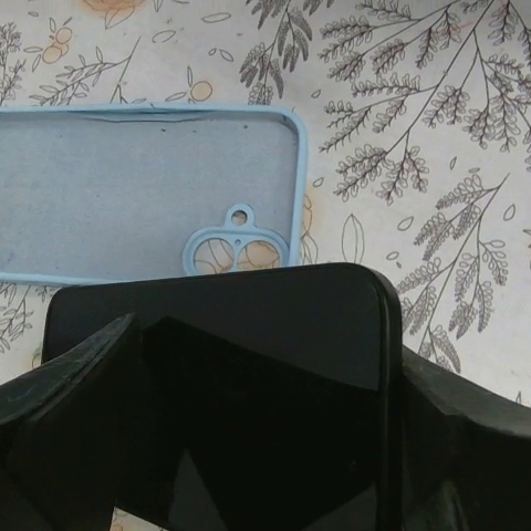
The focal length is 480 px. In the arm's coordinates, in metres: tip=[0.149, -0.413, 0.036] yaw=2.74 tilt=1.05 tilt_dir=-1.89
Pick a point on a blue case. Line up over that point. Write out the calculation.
Blue case: at (108, 193)
Spot straight below the gripper: (249, 330)
Offset right in the image ~ -0.065 m
Offset up in the image ~ 0.059 m
Image right, in the arm's axes = (cos(yaw), sin(yaw)) = (cos(2.74), sin(2.74)) = (-0.920, 0.391)
Image up, in the arm's axes = (-sin(yaw), cos(yaw)) = (-0.391, -0.920)
Move = offset right * image right + offset up * image up = -0.065 * (-0.920, 0.391) + 0.059 * (-0.391, -0.920) = (0.037, -0.080) m
Target = tip + move = (0.149, -0.413) + (0.037, -0.080) = (0.186, -0.493) m
Length of the move = sqrt(0.037**2 + (-0.080)**2) = 0.088 m
Lined up before the move (within 0.02 m)? 0.088 >= 0.02, so no
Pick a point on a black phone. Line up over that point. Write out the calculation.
Black phone: at (262, 426)
Spot straight below the gripper: (249, 330)
Offset right in the image ~ 0.008 m
Offset up in the image ~ -0.026 m
Image right, in the arm's axes = (cos(yaw), sin(yaw)) = (cos(2.74), sin(2.74)) = (-0.920, 0.391)
Image up, in the arm's axes = (-sin(yaw), cos(yaw)) = (-0.391, -0.920)
Move = offset right * image right + offset up * image up = 0.008 * (-0.920, 0.391) + (-0.026) * (-0.391, -0.920) = (0.003, 0.027) m
Target = tip + move = (0.149, -0.413) + (0.003, 0.027) = (0.152, -0.386) m
Length of the move = sqrt(0.003**2 + 0.027**2) = 0.027 m
Lined up before the move (within 0.02 m)? 0.027 >= 0.02, so no
